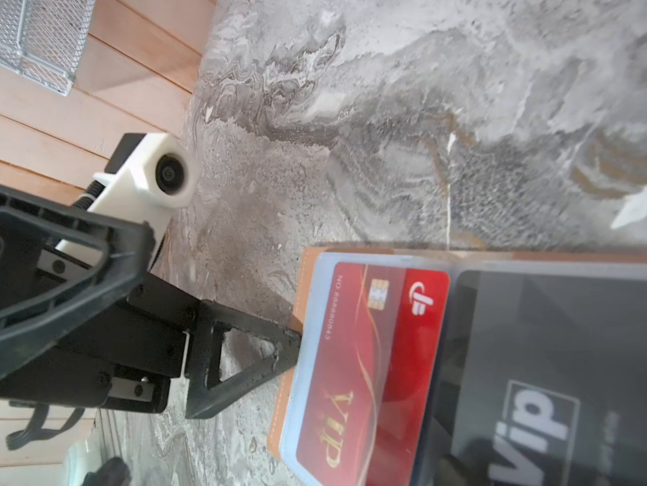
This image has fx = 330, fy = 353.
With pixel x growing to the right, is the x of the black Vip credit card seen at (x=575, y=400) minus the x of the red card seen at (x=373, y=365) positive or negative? positive
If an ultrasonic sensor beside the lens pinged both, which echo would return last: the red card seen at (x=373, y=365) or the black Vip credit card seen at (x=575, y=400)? the red card
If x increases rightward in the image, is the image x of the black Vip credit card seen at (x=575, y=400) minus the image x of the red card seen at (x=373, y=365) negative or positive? positive
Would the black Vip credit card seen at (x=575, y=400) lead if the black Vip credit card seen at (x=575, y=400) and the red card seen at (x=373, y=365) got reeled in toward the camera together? yes
